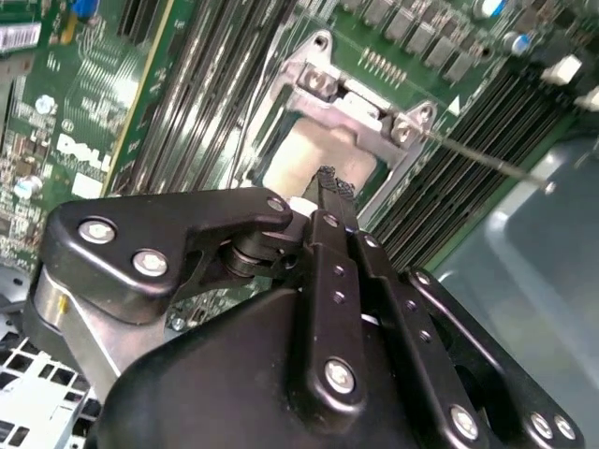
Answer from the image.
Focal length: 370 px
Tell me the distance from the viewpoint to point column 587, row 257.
14.2 centimetres or so.
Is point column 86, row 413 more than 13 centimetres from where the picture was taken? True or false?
true
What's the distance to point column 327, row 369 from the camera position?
Point column 327, row 369 sits about 6.1 centimetres away.
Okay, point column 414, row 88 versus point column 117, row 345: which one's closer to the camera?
The closer one is point column 117, row 345.
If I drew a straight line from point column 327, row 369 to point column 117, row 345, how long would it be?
About 3.7 centimetres, straight-line.
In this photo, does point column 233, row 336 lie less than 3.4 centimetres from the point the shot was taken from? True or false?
false
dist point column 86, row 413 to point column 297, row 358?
It's about 23.4 centimetres.
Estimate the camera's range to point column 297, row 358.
Close to 6.6 centimetres.
